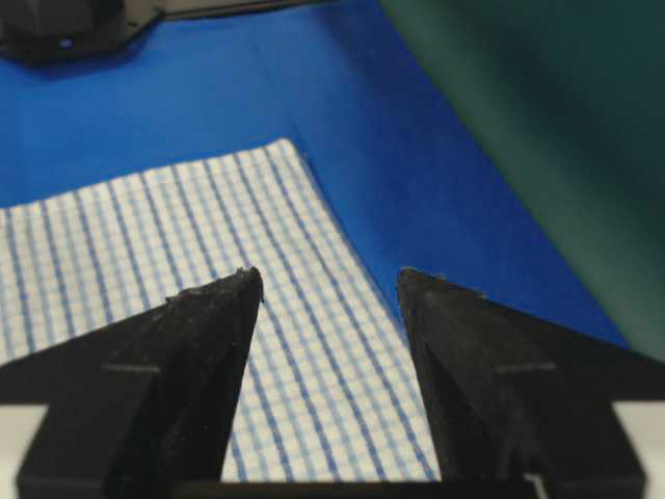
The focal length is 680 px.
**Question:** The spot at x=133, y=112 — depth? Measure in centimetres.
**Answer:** 62.8 centimetres from the camera.

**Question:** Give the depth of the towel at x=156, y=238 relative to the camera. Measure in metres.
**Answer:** It's 0.521 metres away.

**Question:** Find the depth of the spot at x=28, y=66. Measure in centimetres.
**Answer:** 66.4 centimetres.

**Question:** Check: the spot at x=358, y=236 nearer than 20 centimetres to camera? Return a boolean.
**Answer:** false

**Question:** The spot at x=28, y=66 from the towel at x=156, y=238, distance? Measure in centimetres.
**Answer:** approx 27.8 centimetres

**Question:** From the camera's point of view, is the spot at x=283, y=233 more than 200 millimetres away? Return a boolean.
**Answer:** true

